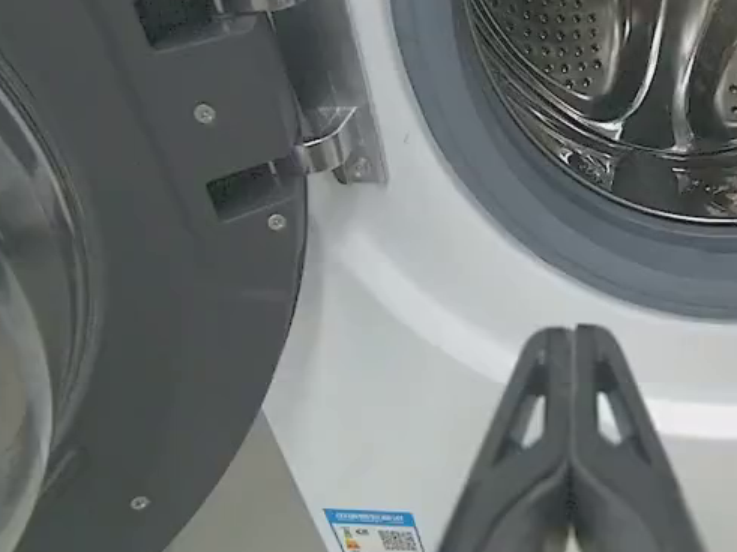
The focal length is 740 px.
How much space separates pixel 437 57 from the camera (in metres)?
0.354

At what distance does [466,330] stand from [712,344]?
14.8 cm

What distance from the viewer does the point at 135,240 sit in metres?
0.334

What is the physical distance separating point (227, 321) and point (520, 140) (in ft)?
0.587

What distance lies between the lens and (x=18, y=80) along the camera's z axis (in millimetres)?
294

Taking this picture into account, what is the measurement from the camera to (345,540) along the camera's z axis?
591 mm

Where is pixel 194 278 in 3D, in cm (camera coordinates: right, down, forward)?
(-7.2, 0.2, 35.1)

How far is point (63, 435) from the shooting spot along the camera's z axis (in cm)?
35.6

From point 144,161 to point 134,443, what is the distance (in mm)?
134

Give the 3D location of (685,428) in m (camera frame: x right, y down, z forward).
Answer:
(0.190, 0.095, 0.419)

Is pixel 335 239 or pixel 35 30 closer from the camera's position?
pixel 35 30

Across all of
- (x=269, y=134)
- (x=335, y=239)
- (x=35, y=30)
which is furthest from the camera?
(x=335, y=239)

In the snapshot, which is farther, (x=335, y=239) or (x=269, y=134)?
(x=335, y=239)

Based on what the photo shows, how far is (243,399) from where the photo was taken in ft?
1.282

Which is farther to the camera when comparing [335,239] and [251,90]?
[335,239]

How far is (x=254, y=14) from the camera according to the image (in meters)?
0.327

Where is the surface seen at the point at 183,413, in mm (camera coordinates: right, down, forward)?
(-83, 65, 379)

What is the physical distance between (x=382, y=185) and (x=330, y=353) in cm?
11.6

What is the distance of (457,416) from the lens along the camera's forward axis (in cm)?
46.8

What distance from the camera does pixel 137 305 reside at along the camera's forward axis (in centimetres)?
34.6

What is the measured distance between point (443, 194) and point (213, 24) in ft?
0.448

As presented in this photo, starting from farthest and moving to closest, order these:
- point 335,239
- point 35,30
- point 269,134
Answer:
point 335,239 > point 269,134 > point 35,30

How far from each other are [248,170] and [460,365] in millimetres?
169
